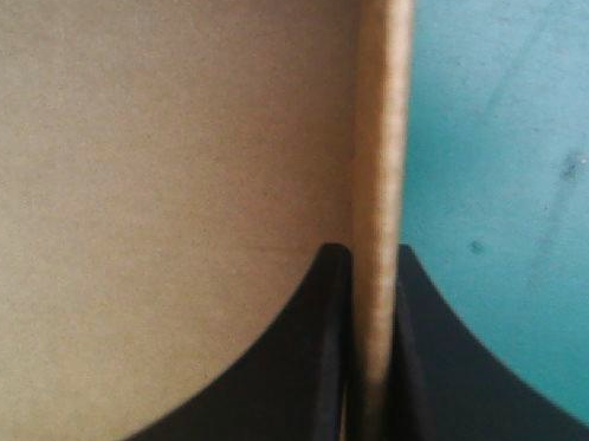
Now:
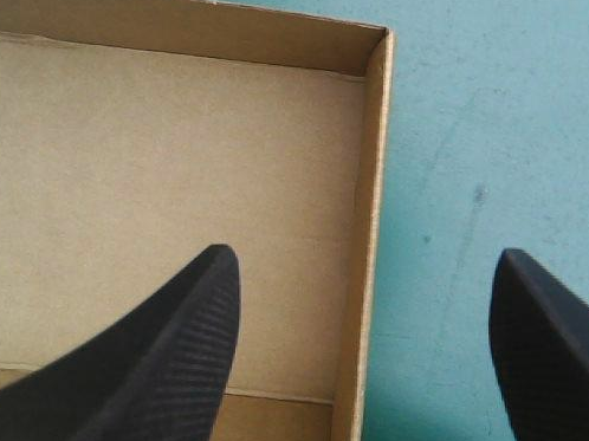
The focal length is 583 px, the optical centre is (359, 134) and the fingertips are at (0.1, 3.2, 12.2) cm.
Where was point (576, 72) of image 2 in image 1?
out of view
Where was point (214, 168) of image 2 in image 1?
[93, 140]
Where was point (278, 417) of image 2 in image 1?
out of view
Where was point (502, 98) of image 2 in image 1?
out of view
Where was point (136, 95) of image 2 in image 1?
out of view
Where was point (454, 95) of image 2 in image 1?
out of view
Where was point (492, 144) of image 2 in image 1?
out of view
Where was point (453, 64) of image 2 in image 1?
out of view
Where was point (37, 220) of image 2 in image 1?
out of view
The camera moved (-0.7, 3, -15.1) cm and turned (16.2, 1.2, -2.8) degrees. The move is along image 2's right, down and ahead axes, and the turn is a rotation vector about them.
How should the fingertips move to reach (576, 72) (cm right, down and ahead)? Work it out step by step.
In image 1: out of view, so can't triangulate
Estimated depth ≈ 32.6 cm
Right of the camera = (x - centre x) * depth / focal length = (576 - 359) * 32.6 / 583 = 12.1 cm
Down from the camera = (y - centre y) * depth / focal length = (72 - 134) * 32.6 / 583 = -3.5 cm
From the fingertips = (right, down, depth) - fingertips = (12.1, -3.5, 32.6) - (0.1, 3.2, 12.2) = (12.0, -6.7, 20.4) cm
Would closing now pinch that exact spot? no
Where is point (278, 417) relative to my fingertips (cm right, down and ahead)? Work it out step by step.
In image 1: out of view, so can't triangulate
Estimated depth ≈ 28.6 cm
Right of the camera = (x - centre x) * depth / focal length = (278 - 359) * 28.6 / 583 = -4.0 cm
Down from the camera = (y - centre y) * depth / focal length = (417 - 134) * 28.6 / 583 = 13.9 cm
From the fingertips = (right, down, depth) - fingertips = (-4.0, 13.9, 28.6) - (0.1, 3.2, 12.2) = (-4.1, 10.7, 16.4) cm
Would closing now pinch that exact spot? no
